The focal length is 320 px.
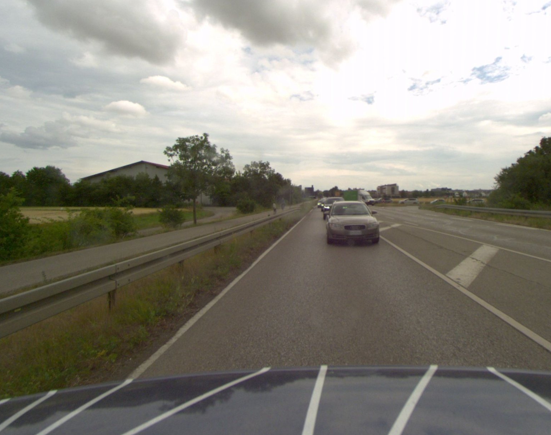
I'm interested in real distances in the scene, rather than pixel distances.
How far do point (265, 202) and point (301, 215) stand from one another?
27.0 m

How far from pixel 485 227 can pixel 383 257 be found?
31.8 feet

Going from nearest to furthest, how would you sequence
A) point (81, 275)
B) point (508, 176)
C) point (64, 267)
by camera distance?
point (81, 275)
point (64, 267)
point (508, 176)

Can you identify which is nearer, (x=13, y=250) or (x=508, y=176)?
(x=13, y=250)

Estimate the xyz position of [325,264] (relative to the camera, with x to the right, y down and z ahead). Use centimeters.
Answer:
(134, 120, 817)

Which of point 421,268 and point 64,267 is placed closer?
point 421,268

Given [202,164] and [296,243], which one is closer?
[296,243]

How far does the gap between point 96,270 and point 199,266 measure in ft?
10.8

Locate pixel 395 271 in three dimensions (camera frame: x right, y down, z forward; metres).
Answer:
(2.74, 1.21, 7.00)

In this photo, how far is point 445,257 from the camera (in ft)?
26.6

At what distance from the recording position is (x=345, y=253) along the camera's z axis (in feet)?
31.7

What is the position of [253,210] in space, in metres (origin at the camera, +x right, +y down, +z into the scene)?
(-2.43, -0.96, 42.61)

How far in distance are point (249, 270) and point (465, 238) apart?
28.2ft

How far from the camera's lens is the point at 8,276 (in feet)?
29.2

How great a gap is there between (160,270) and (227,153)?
2074cm

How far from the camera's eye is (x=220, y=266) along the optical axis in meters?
7.19

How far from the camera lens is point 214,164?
935 inches

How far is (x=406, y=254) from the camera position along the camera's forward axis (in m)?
8.89

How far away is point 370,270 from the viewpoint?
7191 mm

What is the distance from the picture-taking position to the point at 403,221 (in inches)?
827

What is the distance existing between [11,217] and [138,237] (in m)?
4.85

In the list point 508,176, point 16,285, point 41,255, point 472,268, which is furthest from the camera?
point 508,176

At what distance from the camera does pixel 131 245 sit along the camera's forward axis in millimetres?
14093
